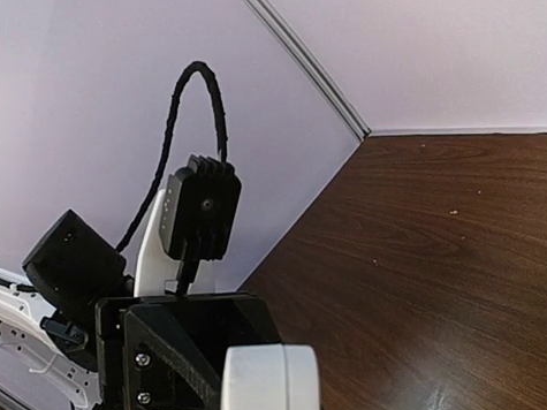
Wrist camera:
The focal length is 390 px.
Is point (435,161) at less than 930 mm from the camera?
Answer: Yes.
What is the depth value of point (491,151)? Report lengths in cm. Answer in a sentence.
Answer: Measured from the camera, point (491,151) is 55.8 cm away.
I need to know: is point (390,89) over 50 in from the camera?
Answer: No.
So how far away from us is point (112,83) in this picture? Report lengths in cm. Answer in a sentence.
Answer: The camera sees point (112,83) at a depth of 69.3 cm.
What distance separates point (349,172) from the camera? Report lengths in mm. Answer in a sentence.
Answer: Relative to the camera, point (349,172) sits at a depth of 826 mm.
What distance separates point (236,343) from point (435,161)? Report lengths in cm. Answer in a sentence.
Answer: The vector from point (236,343) to point (435,161) has a length of 55.6 cm.
